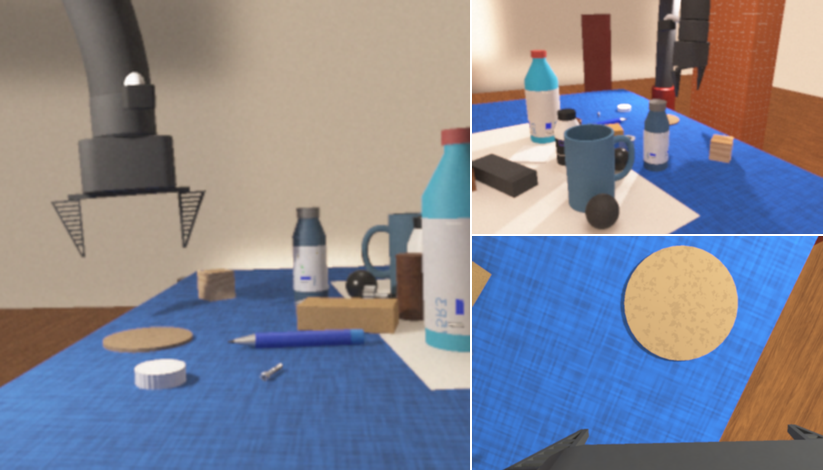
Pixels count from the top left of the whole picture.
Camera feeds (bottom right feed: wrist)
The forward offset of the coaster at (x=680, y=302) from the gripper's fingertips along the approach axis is 3.1 inches.
